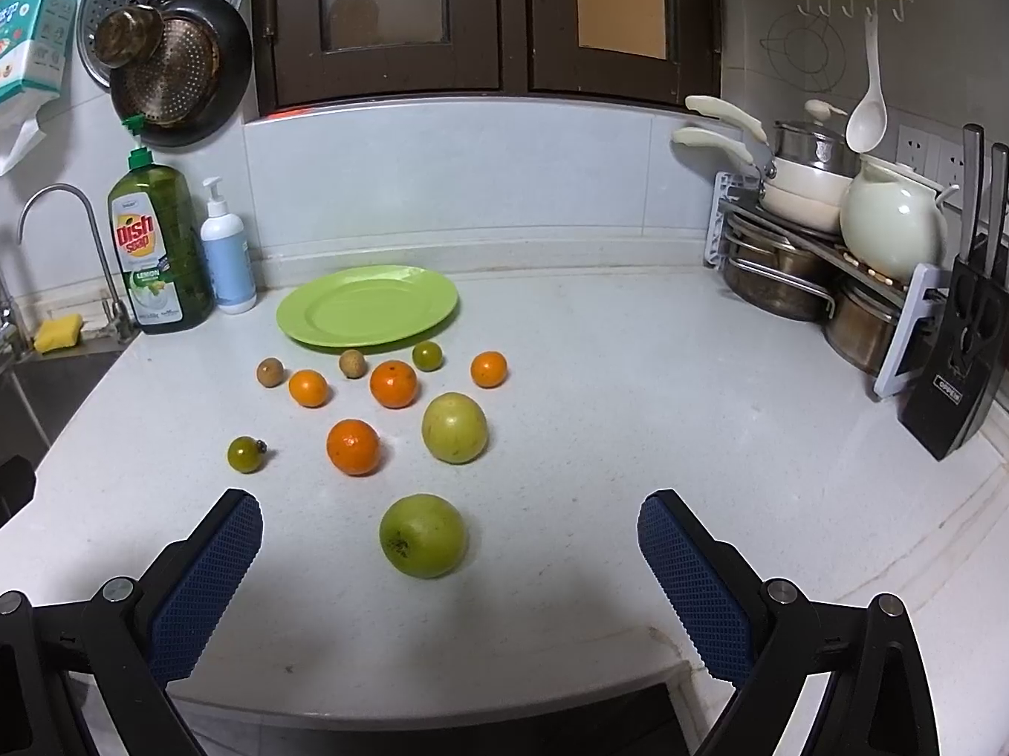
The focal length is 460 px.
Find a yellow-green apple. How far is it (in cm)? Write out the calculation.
Pixel: (454, 427)
Opposite edges: (442, 394), (466, 463)
Apparent size = √((466 − 442)² + (463 − 394)²) = 73 px
Actual size ≈ 5.4 cm
Distance from the camera = focal length × actual size ÷ apparent size = 460 × 5.4 ÷ 73 = 34.0 cm
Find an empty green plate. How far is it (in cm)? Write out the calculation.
Pixel: (365, 307)
Opposite edges: (276, 319), (459, 299)
Apparent size = √((459 − 276)² + (319 − 299)²) = 184 px
Actual size ≈ 21.9 cm
Distance from the camera = focal length × actual size ÷ apparent size = 460 × 21.9 ÷ 184 = 54.8 cm
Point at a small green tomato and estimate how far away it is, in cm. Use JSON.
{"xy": [246, 455], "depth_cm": 32.1}
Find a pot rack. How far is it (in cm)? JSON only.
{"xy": [807, 247], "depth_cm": 45.4}
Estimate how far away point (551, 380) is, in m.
0.428
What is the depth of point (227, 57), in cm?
44.4
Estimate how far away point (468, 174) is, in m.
0.606
